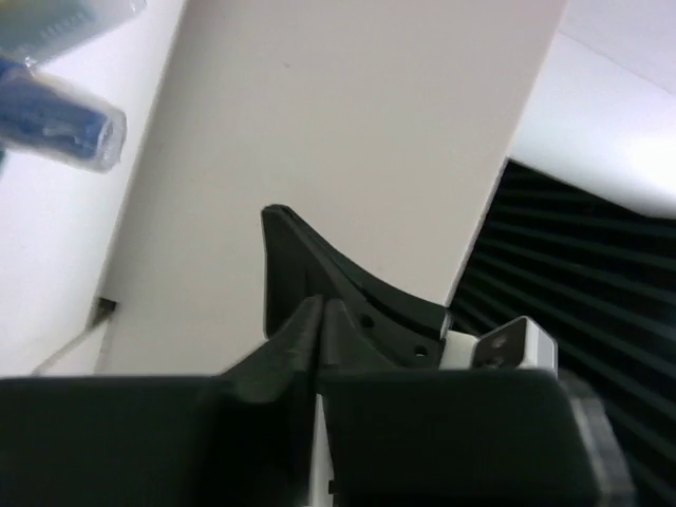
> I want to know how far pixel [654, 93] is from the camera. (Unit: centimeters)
Approx. 103.5 cm
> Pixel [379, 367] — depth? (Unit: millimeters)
Approx. 83 mm
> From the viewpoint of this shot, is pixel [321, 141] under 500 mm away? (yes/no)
No
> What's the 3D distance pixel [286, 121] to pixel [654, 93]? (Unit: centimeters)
Approx. 96.9 cm
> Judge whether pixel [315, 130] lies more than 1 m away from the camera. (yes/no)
No
